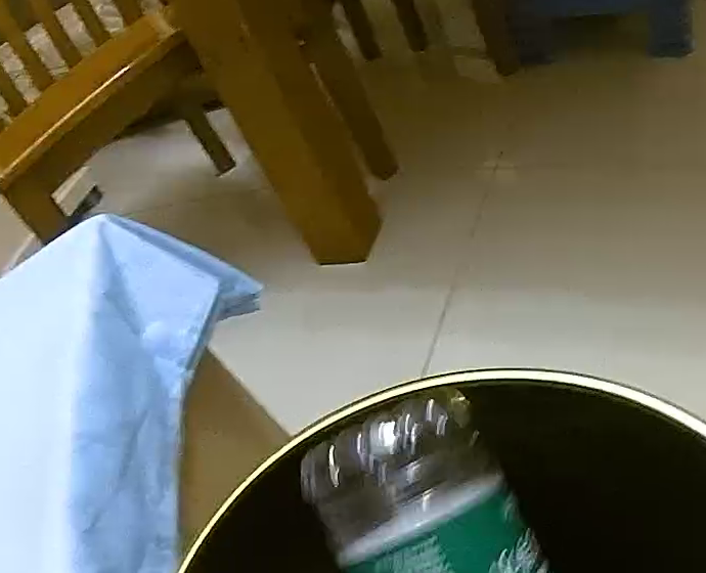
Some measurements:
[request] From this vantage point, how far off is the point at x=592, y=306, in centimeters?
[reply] It's roughly 77.0 centimeters from the lens.
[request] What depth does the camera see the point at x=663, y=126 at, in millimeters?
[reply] That's 972 millimeters.
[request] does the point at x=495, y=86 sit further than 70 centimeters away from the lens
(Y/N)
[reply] Y
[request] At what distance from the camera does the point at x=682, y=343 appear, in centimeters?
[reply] It's about 68.2 centimeters away.
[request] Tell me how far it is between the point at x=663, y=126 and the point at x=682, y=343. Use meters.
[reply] roughly 0.475 meters
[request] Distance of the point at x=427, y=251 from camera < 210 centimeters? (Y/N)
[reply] Y
